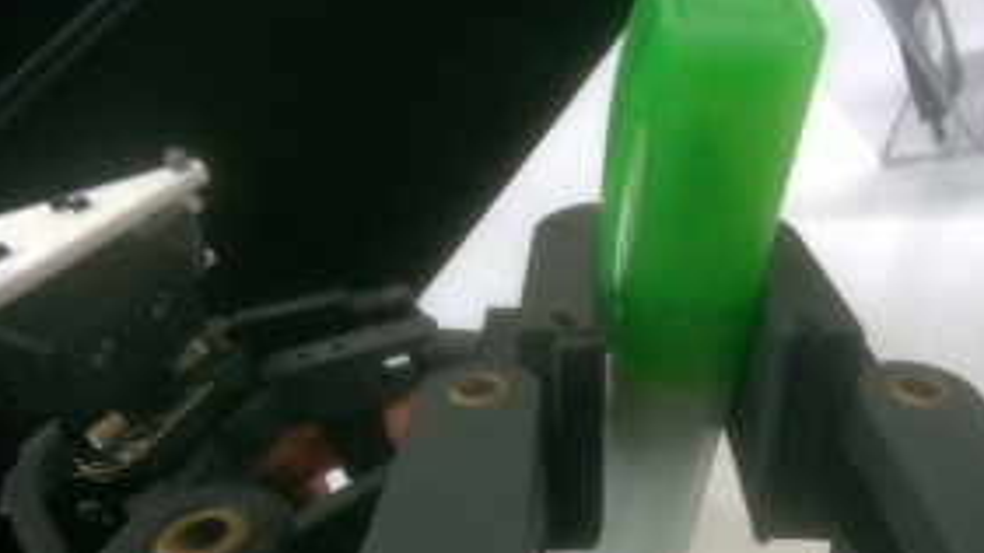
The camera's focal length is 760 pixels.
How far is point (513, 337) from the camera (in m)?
0.083
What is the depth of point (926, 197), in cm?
27.2
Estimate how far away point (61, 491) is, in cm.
17.8
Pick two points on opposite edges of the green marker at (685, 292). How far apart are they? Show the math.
Real span ≈ 1.8 cm
Endpoints: (601, 271), (754, 310)
Span in pixels = √((754 - 601)² + (310 - 271)²) = 158 px
